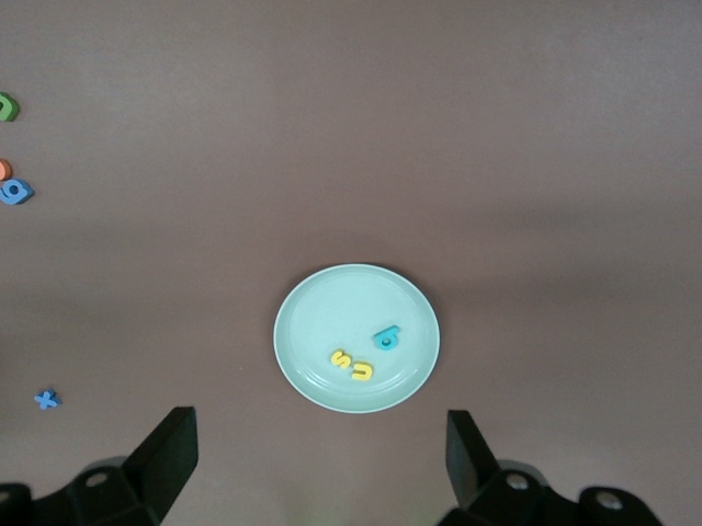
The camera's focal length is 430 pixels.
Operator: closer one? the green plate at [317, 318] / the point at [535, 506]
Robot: point at [535, 506]
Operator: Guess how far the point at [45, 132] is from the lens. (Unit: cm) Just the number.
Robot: 46.9
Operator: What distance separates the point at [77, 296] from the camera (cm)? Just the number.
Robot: 52.6
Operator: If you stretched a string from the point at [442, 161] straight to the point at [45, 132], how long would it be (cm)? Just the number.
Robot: 44.3
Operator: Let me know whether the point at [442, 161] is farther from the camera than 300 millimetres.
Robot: yes
